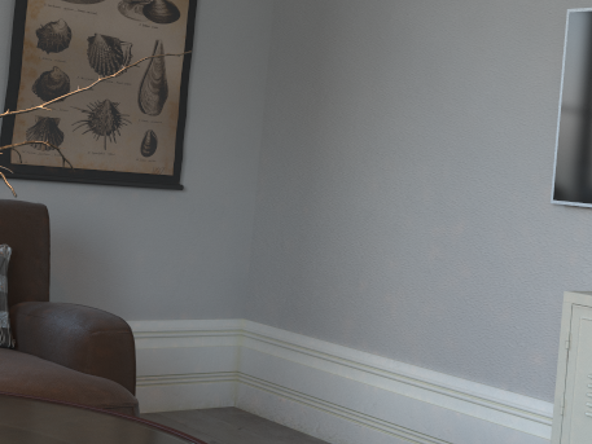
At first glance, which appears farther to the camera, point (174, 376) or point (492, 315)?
point (174, 376)

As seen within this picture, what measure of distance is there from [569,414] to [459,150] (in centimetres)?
126

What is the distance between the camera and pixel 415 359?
4.05m

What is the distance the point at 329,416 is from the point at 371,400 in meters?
0.24

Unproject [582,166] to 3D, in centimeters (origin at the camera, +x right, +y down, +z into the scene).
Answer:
(87, -17, 347)

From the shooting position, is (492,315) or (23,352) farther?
(492,315)

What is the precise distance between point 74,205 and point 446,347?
1.47m

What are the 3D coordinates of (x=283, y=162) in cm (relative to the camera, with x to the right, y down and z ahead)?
(-5, -24, 468)

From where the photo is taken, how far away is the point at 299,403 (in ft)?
14.7

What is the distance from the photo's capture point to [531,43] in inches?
145

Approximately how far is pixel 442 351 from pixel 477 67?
973 millimetres

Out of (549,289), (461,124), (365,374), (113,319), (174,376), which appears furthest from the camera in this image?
(174,376)

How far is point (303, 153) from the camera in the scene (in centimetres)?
458

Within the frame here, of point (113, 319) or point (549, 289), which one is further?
point (549, 289)

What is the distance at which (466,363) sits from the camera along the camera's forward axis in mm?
3862

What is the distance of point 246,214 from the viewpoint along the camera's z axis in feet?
15.8

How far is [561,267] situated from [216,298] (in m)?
1.66

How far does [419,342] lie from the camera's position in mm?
4042

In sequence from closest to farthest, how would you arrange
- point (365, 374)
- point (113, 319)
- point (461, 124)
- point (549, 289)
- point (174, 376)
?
point (113, 319) → point (549, 289) → point (461, 124) → point (365, 374) → point (174, 376)

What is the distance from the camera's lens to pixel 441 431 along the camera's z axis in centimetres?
389

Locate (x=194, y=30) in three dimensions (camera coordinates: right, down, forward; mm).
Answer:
(-404, -767, 4559)

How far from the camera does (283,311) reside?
465 cm

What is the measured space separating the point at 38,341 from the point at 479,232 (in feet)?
4.86
